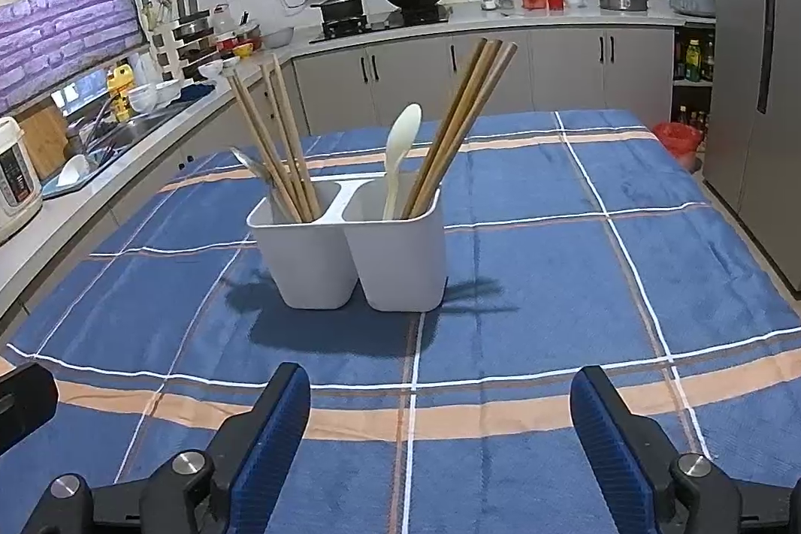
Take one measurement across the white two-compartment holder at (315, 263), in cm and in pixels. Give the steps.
Actual size ≈ 15.1 cm
Edge pixels: (255, 239), (445, 244)
Size in pixels = √((445 − 255)² + (244 − 239)²) = 190 px
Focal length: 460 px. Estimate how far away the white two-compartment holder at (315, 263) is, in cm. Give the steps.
Depth = focal length × actual size / size in pixels = 460 × 15.1 / 190 = 36.6 cm
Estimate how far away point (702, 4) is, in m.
1.893
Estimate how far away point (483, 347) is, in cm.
33.4
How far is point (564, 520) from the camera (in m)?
0.216
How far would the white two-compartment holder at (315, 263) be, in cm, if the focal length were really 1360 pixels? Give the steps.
Depth = focal length × actual size / size in pixels = 1360 × 15.1 / 190 = 108.1 cm
